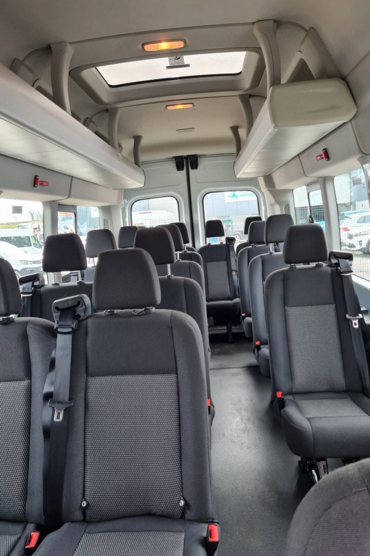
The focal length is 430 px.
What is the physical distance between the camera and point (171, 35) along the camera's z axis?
139 inches

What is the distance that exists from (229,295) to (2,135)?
4794 mm

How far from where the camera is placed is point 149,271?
2.02 m

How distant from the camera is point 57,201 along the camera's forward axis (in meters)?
5.55

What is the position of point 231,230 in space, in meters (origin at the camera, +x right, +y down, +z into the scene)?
(1.08, -1.08, 9.87)

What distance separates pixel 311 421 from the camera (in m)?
2.44

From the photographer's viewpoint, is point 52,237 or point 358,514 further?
point 52,237

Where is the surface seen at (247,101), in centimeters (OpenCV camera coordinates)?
(82, -229, 557)

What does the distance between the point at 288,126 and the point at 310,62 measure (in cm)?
98

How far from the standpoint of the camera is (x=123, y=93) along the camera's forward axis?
5.04 m

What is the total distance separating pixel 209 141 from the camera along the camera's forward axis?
27.2ft

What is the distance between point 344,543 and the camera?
0.62 m

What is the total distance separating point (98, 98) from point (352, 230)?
3.28 m

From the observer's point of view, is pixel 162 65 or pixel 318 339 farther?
pixel 162 65

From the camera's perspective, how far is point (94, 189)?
6.62 m

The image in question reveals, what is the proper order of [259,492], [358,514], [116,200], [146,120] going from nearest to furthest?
[358,514] < [259,492] < [146,120] < [116,200]

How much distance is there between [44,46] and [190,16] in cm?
120

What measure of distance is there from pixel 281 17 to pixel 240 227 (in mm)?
6649

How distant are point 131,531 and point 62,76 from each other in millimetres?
3415

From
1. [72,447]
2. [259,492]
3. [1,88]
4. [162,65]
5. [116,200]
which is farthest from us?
[116,200]

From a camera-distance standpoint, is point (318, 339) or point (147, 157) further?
point (147, 157)

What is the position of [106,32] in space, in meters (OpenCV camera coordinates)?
(-0.62, -1.93, 3.36)

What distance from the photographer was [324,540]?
0.64m
